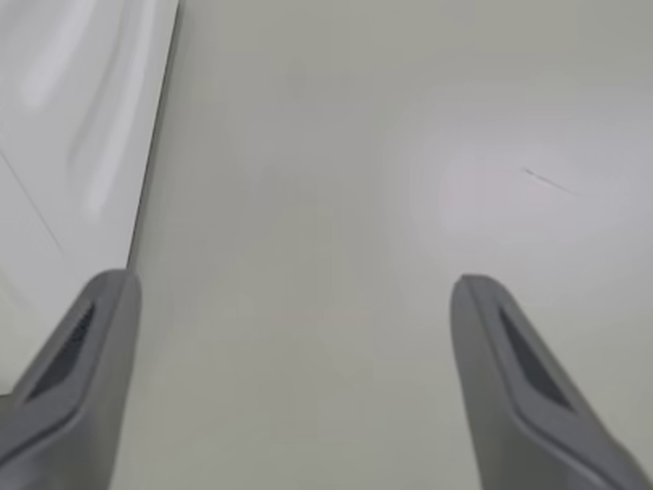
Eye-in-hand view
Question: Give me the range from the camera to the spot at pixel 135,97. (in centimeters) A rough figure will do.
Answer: 51

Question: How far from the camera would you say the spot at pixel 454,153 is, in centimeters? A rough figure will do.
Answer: 52

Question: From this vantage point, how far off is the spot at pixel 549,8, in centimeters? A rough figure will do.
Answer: 58

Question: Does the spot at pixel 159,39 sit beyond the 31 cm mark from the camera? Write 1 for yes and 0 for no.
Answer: 1

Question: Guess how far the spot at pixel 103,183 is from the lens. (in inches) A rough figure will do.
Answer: 18

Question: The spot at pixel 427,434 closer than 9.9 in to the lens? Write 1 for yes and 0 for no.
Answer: 0

